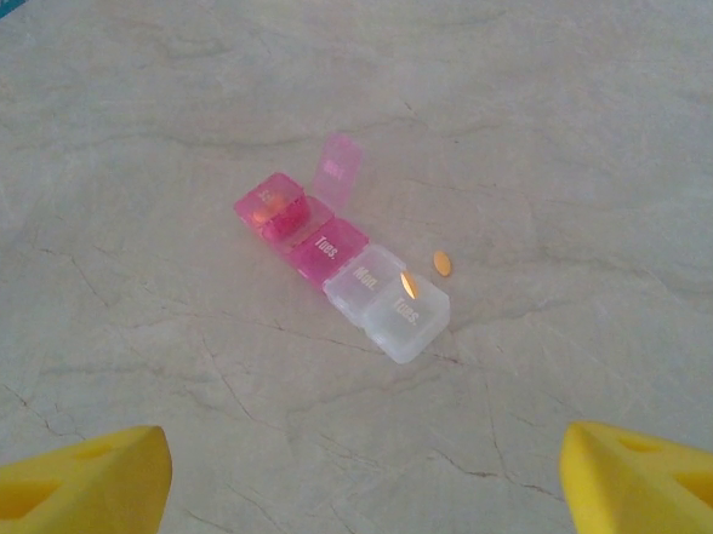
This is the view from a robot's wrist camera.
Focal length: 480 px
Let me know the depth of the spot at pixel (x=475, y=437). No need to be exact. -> ~9 inches
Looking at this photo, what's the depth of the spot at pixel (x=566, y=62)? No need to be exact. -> ~14 inches
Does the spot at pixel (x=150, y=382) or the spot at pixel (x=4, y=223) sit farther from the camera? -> the spot at pixel (x=4, y=223)
